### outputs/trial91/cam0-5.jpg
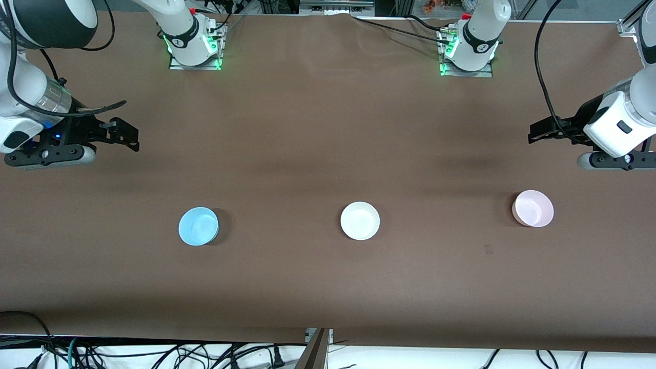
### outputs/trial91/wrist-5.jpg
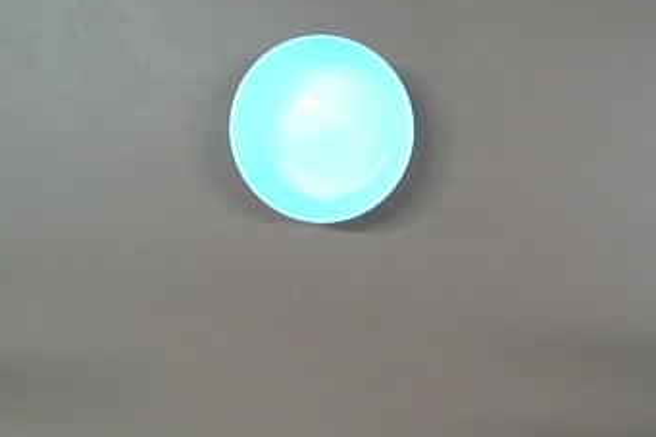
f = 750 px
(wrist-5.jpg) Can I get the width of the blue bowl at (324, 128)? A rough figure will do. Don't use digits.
one hundred twenty-five millimetres

